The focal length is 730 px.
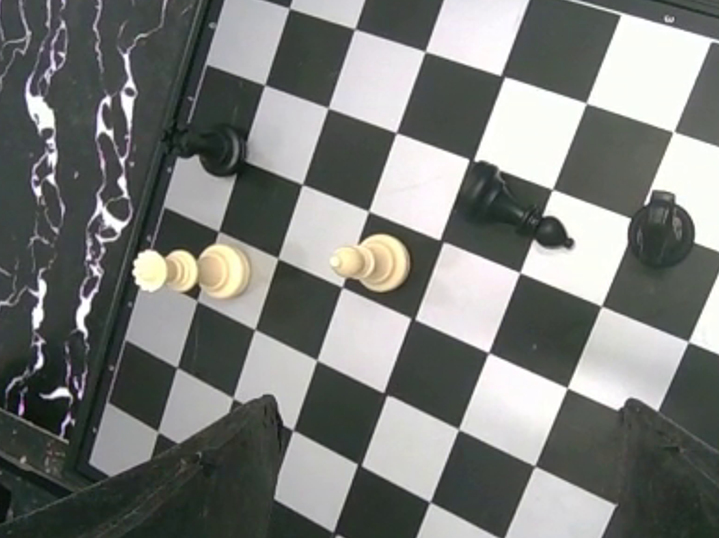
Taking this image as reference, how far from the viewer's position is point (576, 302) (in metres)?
0.28

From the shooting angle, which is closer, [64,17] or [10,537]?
[10,537]

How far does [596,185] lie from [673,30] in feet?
0.21

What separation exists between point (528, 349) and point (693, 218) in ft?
0.27

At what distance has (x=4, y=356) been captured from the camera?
0.45 meters

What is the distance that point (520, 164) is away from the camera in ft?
0.96

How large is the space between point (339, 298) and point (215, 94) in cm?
11.6

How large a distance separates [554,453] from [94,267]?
0.894ft

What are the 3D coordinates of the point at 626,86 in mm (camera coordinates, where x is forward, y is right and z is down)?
(275, 102, -70)

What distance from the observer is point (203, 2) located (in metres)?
0.36

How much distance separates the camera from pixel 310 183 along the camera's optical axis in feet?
1.10

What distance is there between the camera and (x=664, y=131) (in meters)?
0.27

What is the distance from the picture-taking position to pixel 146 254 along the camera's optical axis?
1.016 ft

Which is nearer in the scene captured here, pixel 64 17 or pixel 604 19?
pixel 604 19

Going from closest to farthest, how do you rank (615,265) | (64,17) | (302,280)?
(615,265), (302,280), (64,17)

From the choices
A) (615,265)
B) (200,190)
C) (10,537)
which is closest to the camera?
(10,537)

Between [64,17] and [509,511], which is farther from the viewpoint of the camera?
[64,17]

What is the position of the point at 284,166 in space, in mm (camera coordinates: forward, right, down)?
(343, -33, -46)

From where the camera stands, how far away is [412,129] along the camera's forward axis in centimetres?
31.5

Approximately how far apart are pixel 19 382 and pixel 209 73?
22.2 cm

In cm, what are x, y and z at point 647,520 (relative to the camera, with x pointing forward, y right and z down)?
(11.4, 4.8, 4.2)

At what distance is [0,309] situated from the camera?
0.46 m

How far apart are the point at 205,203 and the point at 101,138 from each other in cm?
9.6
